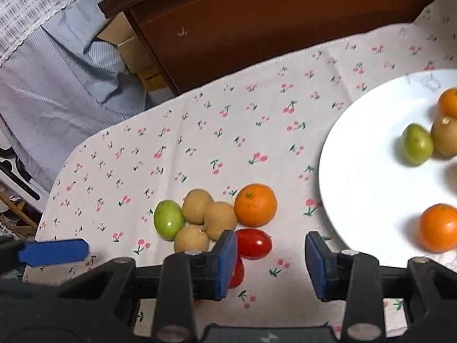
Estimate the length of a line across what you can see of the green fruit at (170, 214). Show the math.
Actual size ≈ 3.0 cm
Opposite edges: (157, 233), (178, 204)
Apparent size = √((178 − 157)² + (233 − 204)²) = 36 px
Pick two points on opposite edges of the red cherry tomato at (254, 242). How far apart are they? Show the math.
Actual size ≈ 2.1 cm
Opposite edges: (254, 229), (254, 259)
Apparent size = 259 − 229 = 30 px
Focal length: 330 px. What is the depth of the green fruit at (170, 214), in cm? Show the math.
Distance from the camera = focal length × actual size / apparent size = 330 × 3.0 / 36 = 27.5 cm
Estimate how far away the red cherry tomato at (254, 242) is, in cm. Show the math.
Distance from the camera = focal length × actual size / apparent size = 330 × 2.1 / 30 = 23.1 cm
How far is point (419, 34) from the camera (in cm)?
33.2
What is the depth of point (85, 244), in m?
0.225
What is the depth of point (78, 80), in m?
0.562
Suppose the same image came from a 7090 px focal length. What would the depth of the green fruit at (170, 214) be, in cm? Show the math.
Distance from the camera = focal length × actual size / apparent size = 7090 × 3.0 / 36 = 590.8 cm
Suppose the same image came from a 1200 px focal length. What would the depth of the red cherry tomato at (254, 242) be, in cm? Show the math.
Distance from the camera = focal length × actual size / apparent size = 1200 × 2.1 / 30 = 84.0 cm
